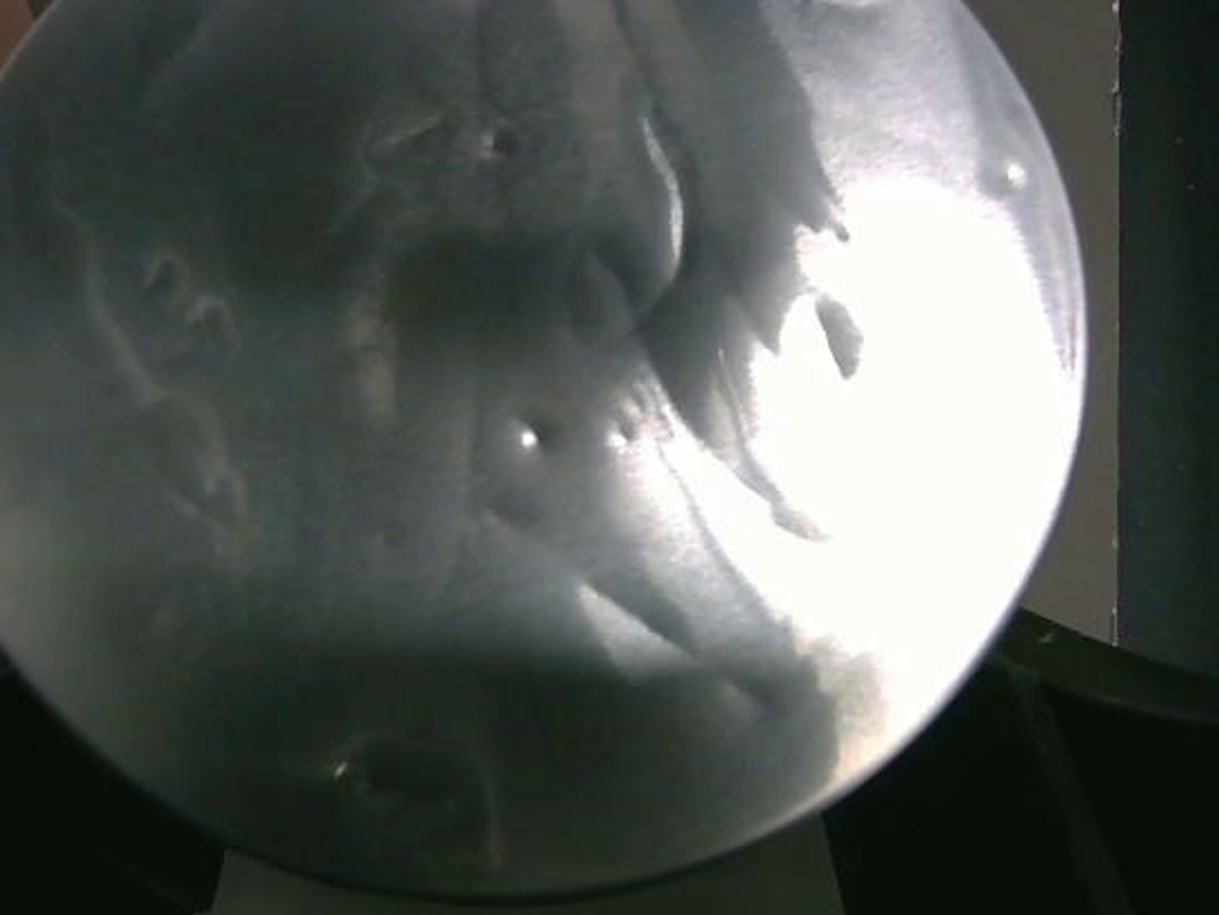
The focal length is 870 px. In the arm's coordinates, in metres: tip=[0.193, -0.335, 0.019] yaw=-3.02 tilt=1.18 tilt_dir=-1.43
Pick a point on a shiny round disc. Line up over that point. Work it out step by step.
Shiny round disc: at (500, 356)
Where the gripper would land: (525, 515)
Offset right in the picture: about 0.005 m, after correcting for the viewing angle (in raw pixels, the point is left of the landing spot)
Offset up in the picture: about -0.006 m, after correcting for the viewing angle (in raw pixels, the point is above the landing spot)
Picture right, in the arm's axes = (cos(yaw), sin(yaw)) = (cos(-3.02), sin(-3.02)) = (-0.993, -0.121)
Picture up, in the arm's axes = (-sin(yaw), cos(yaw)) = (0.121, -0.993)
Move = offset right * picture right + offset up * picture up = 0.005 * (-0.993, -0.121) + (-0.006) * (0.121, -0.993) = (-0.006, 0.005) m
Target = tip + move = (0.193, -0.335) + (-0.006, 0.005) = (0.187, -0.330) m
Length of the move = sqrt((-0.006)^2 + 0.005^2) = 0.008 m
Lined up before the move (within 0.02 m)? 0.008 < 0.02, so yes
